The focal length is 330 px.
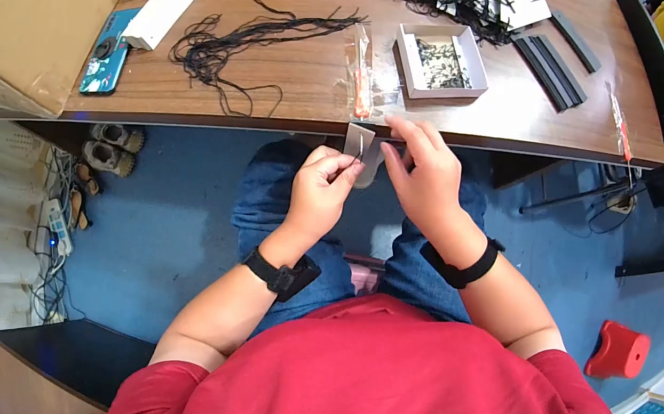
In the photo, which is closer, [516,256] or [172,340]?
[172,340]

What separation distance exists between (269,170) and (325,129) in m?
0.187

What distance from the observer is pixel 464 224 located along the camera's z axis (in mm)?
349

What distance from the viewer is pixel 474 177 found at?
1.184 meters

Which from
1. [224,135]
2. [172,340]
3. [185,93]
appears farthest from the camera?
[224,135]

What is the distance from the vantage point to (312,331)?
0.283 m

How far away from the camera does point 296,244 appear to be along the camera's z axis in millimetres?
374

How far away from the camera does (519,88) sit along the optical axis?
393 mm

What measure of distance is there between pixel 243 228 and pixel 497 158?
98.6 cm

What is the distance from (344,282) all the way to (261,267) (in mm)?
218

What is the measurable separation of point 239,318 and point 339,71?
0.323 metres

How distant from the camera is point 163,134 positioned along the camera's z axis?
1138 millimetres

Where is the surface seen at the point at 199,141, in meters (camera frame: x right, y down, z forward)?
(-0.490, -0.236, 1.137)

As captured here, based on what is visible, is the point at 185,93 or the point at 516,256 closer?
the point at 185,93

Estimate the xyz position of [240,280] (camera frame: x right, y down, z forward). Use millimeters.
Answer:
(-103, 88, 367)

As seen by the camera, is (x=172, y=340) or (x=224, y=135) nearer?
(x=172, y=340)

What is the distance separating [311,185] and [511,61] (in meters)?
0.346

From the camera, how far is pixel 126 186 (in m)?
1.086

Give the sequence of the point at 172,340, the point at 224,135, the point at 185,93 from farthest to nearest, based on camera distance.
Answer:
the point at 224,135, the point at 185,93, the point at 172,340

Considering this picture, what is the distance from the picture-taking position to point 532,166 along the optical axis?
1.075 meters

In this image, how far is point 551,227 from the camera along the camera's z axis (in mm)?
1143

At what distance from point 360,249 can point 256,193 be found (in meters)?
0.603

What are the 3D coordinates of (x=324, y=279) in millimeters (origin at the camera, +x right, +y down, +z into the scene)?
(-11, 116, 520)
